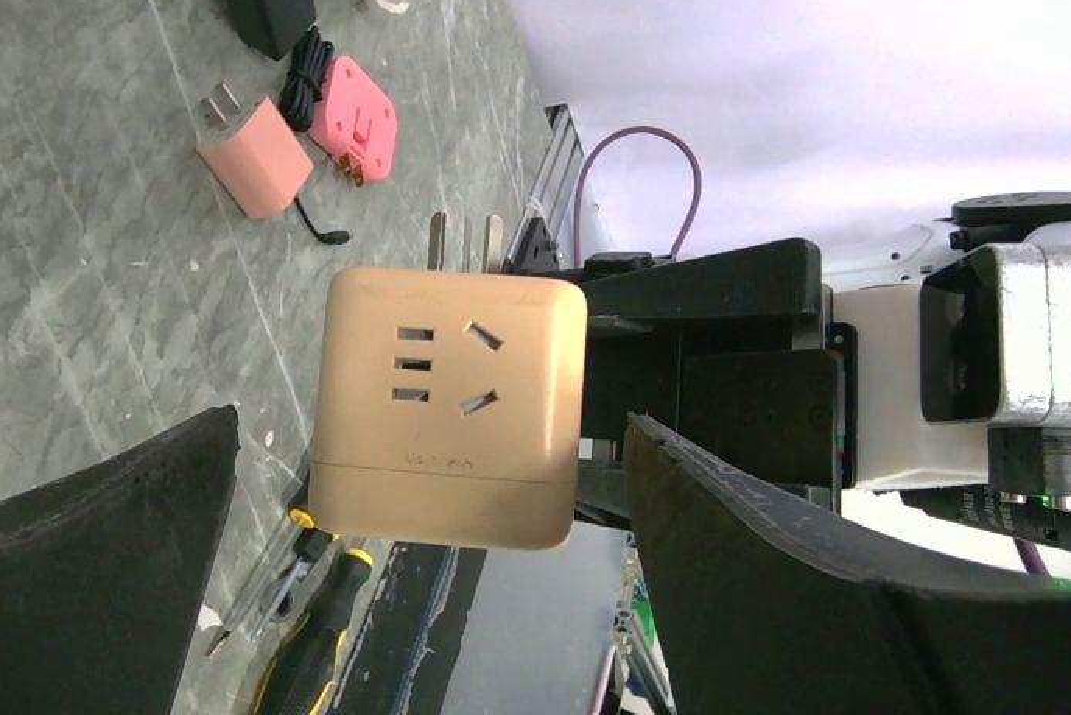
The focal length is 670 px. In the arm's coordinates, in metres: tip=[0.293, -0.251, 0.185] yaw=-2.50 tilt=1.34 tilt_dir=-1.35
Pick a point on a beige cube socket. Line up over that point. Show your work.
Beige cube socket: pixel (455, 348)
Where the gripper would land: (11, 441)
Error right in the image ≈ -0.006 m (as if seen from straight overhead; perspective puts the point's pixel right of the landing spot)
Error up in the image ≈ 0.016 m
Image right, in the arm's axes = (cos(yaw), sin(yaw)) = (cos(-2.50), sin(-2.50)) = (-0.801, -0.598)
Image up, in the arm's axes = (-sin(yaw), cos(yaw)) = (0.598, -0.801)
Move = error right · image right + error up · image up = -0.006 · (-0.801, -0.598) + 0.016 · (0.598, -0.801) = (0.014, -0.009) m
New position = tip + move = (0.293, -0.251) + (0.014, -0.009) = (0.307, -0.260) m
Length of the move = √(0.014² + (-0.009)²) = 0.017 m
Lined up already (within 0.02 m)? 0.017 < 0.02, so yes
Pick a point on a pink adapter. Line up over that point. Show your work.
Pink adapter: pixel (354, 126)
Where the gripper would land: (11, 441)
Error right in the image ≈ 0.155 m
Error up in the image ≈ 0.192 m
Image right, in the arm's axes = (cos(yaw), sin(yaw)) = (cos(-2.50), sin(-2.50)) = (-0.801, -0.598)
Image up, in the arm's axes = (-sin(yaw), cos(yaw)) = (0.598, -0.801)
Move = error right · image right + error up · image up = 0.155 · (-0.801, -0.598) + 0.192 · (0.598, -0.801) = (-0.009, -0.246) m
New position = tip + move = (0.293, -0.251) + (-0.009, -0.246) = (0.284, -0.497) m
Length of the move = √((-0.009)² + (-0.246)²) = 0.246 m
Lined up already (within 0.02 m)? 0.246 ≥ 0.02, so no
